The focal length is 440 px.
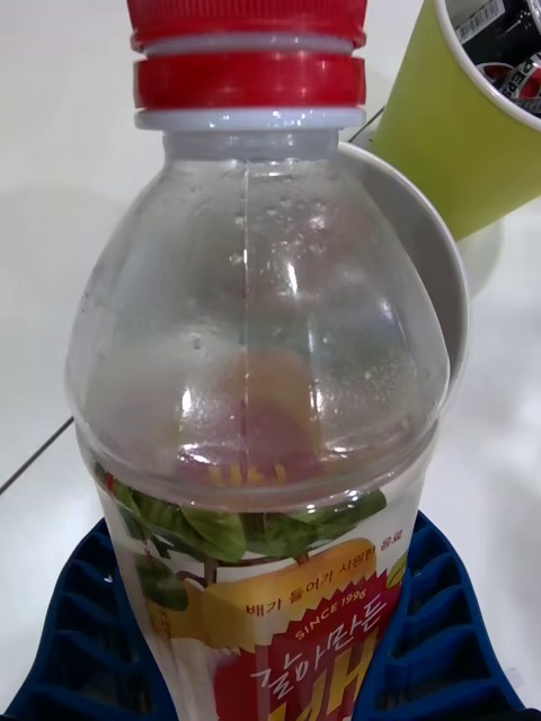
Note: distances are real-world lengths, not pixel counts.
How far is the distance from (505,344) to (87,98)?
53.7 centimetres

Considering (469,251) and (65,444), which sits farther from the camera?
(469,251)

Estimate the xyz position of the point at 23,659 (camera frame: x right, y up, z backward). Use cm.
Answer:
(-22.9, -27.6, -40.8)

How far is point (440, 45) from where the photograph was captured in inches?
10.99

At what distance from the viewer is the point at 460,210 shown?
0.41 meters

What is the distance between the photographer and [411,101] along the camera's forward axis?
339mm

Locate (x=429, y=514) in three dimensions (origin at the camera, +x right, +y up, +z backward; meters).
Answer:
(0.169, -0.159, -0.463)

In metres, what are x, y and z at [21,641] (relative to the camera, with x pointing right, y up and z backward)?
(-0.231, -0.261, -0.411)

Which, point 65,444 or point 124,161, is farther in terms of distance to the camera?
point 124,161

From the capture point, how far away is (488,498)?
472 mm

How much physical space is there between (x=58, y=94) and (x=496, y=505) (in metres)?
0.65

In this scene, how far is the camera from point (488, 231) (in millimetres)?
508

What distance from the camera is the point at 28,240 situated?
1.504ft

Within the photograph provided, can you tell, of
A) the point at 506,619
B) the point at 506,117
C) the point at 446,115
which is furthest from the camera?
the point at 506,619

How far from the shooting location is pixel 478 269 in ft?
1.64

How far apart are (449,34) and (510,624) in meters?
0.53

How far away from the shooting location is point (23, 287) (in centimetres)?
45.2

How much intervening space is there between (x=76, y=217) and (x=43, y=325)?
0.389 ft

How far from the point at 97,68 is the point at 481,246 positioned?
1.561 ft

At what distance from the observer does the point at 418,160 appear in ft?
1.21

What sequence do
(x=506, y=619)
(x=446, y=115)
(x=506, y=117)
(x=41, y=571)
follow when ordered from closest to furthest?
(x=506, y=117) < (x=446, y=115) < (x=41, y=571) < (x=506, y=619)

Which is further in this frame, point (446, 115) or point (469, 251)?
point (469, 251)

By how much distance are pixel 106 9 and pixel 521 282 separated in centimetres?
56.4
